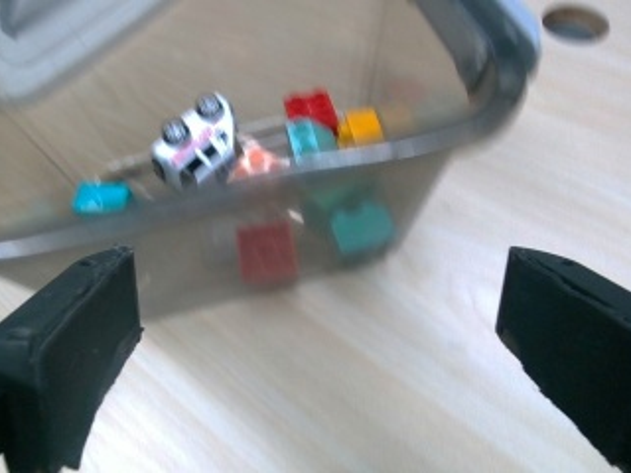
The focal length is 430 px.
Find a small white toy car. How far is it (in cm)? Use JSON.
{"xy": [194, 152], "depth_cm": 25.9}
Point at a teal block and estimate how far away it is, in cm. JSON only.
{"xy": [361, 223], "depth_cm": 21.4}
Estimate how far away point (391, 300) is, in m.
0.25
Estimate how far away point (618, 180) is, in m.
0.27
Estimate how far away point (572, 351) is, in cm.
7.6
